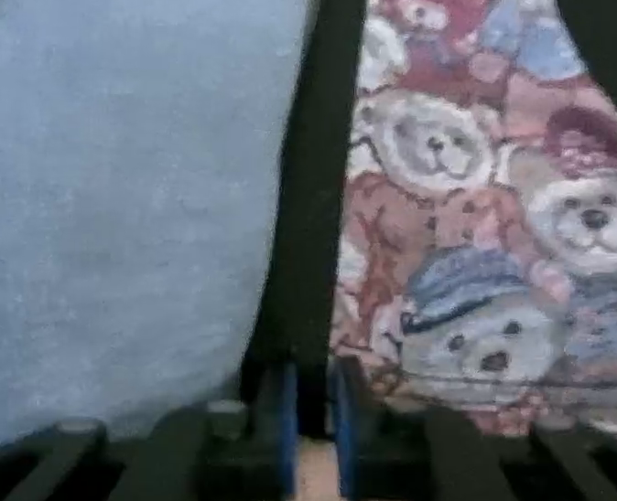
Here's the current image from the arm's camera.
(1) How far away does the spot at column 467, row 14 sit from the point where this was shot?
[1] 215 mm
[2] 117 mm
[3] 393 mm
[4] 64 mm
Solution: [1] 215 mm
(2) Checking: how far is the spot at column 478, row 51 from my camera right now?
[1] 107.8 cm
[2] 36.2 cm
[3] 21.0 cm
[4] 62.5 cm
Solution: [3] 21.0 cm
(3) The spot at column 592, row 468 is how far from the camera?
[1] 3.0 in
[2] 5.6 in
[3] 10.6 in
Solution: [1] 3.0 in
